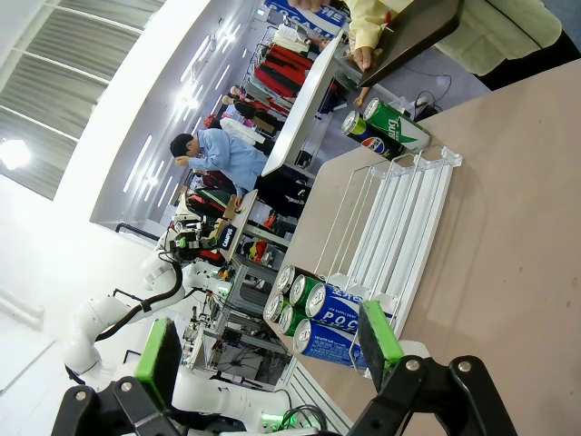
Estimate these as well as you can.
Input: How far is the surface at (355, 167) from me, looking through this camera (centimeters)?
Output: It's 90.0 cm away.
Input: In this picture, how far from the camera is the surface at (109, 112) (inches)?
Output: About 139.3 in from the camera.
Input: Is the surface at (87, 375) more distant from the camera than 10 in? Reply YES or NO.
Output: YES
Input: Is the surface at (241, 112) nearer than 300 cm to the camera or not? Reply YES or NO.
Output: NO
